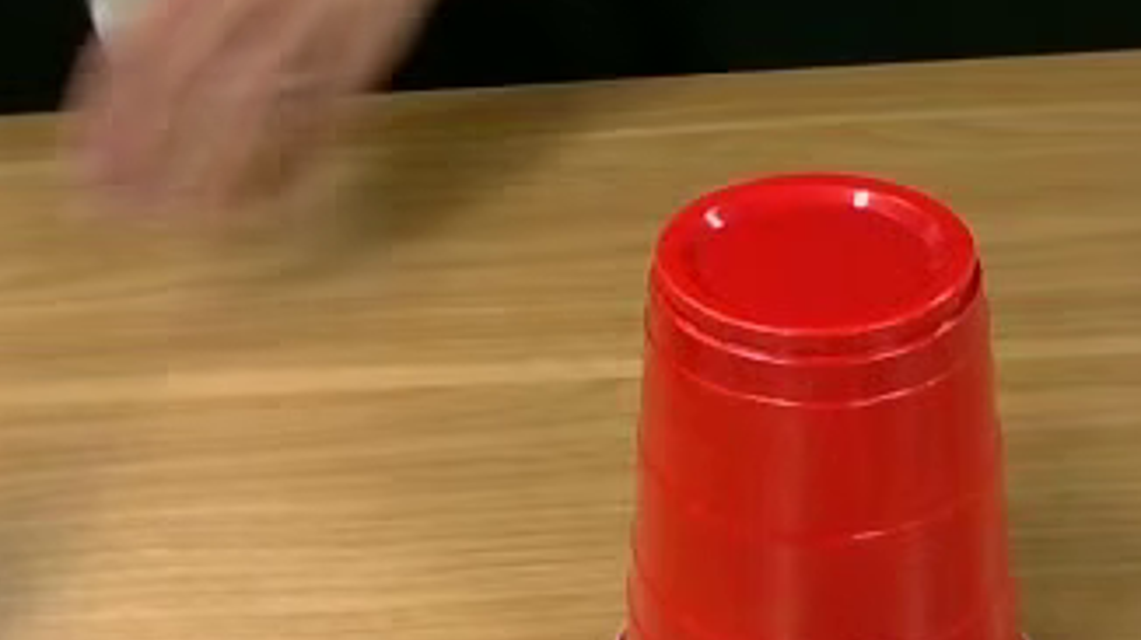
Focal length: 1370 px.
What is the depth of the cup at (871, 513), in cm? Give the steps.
Real size ≈ 7.3 cm
Edge pixels: (635, 548), (1002, 495)
Size in the image = √((1002 − 635)² + (548 − 495)²) = 371 px
Depth = focal length × real size / size in the image = 1370 × 7.3 / 371 = 27.0 cm
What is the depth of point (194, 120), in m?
0.454
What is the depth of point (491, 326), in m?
0.458
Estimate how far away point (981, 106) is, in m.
0.577
